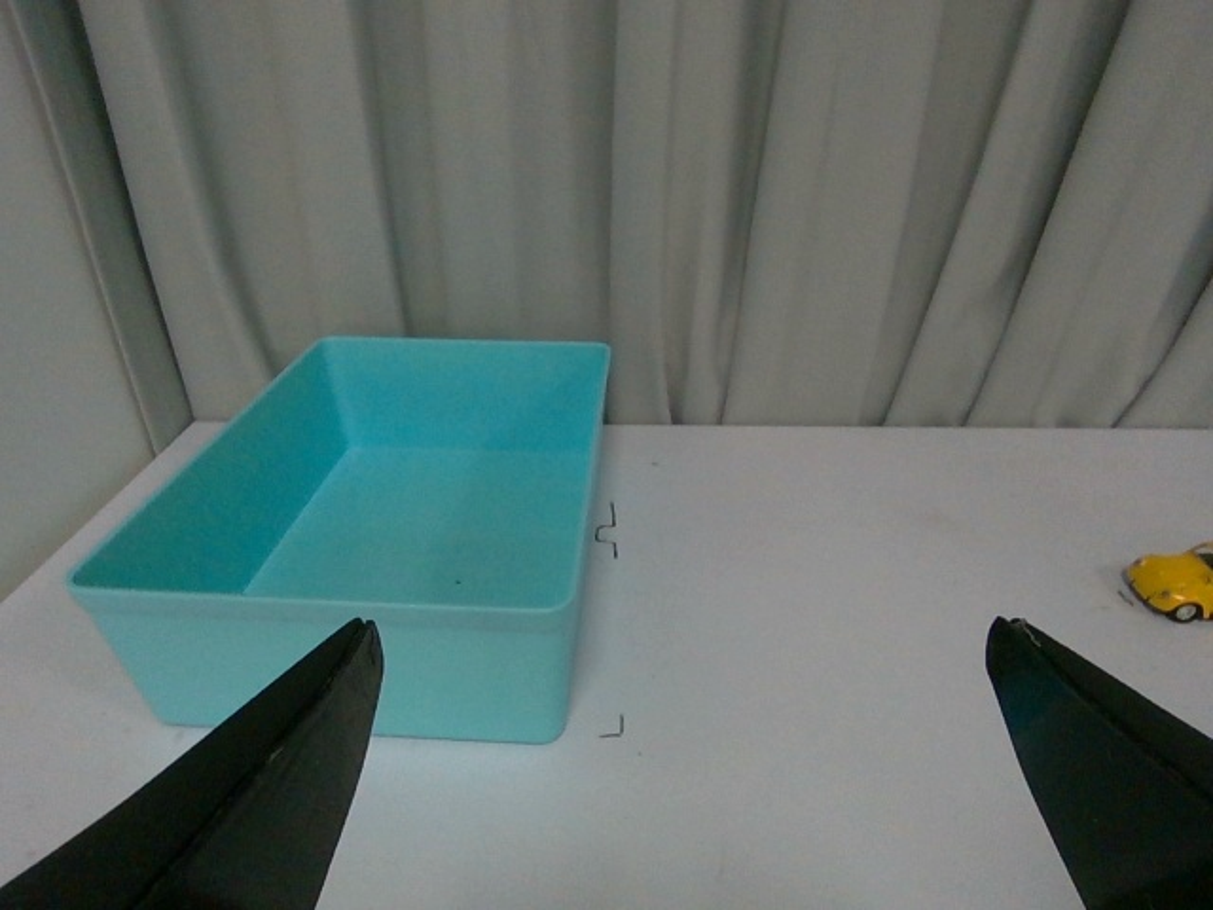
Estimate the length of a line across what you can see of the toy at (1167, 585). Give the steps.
True size: about 4.2 cm
Edge pixels: (1167, 554), (1167, 617)
Size in the image = 617 - 554 = 63 px
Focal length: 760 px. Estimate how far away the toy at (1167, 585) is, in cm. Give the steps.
Distance from the camera = focal length * true size / size in the image = 760 * 4.2 / 63 = 50.7 cm
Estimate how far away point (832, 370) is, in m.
0.603
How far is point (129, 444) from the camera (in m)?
0.606
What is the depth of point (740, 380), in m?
0.616
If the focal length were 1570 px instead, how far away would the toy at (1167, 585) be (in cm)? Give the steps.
Distance from the camera = focal length * true size / size in the image = 1570 * 4.2 / 63 = 104.7 cm
